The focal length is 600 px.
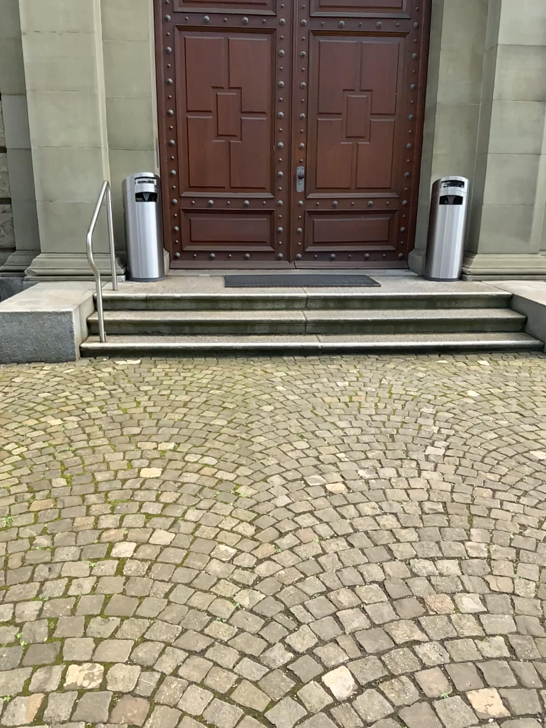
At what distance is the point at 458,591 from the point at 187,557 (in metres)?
0.98

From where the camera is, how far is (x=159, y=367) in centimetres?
450

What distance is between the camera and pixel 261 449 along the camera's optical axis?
3.16 meters

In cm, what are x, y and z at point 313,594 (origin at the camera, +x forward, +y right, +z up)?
(207, 14, -82)

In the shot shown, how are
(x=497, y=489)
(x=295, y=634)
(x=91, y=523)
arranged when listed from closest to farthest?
1. (x=295, y=634)
2. (x=91, y=523)
3. (x=497, y=489)

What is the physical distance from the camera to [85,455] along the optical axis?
3061 millimetres

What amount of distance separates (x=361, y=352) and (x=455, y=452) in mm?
1734

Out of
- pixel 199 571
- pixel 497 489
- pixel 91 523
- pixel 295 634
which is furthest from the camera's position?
pixel 497 489

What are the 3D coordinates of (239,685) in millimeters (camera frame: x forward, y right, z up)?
(1714, -94, -936)

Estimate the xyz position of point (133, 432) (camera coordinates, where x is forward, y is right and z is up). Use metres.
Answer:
(3.34, -0.76, -0.42)

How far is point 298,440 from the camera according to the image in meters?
3.26

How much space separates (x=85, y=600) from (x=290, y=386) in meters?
2.25

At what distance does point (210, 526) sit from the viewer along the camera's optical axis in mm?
2469

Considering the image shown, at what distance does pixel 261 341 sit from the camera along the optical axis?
4789 mm

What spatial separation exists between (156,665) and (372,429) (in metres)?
1.92

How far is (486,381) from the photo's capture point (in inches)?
160

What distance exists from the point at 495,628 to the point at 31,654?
1442 mm

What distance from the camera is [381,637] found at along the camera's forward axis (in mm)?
1890

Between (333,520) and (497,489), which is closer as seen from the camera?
(333,520)

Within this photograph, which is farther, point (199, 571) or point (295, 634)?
point (199, 571)

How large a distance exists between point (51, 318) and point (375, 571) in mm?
3416

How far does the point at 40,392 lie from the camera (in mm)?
3926
